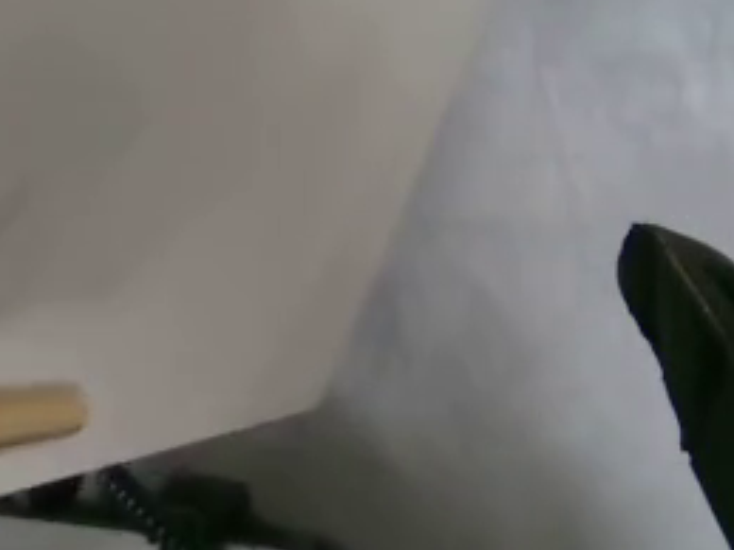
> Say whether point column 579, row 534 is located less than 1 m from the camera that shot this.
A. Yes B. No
A
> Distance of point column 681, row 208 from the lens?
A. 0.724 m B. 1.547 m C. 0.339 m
A
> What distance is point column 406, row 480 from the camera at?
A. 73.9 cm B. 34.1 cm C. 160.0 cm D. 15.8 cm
A
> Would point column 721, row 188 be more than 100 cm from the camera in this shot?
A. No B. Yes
A
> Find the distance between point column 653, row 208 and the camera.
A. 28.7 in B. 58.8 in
A
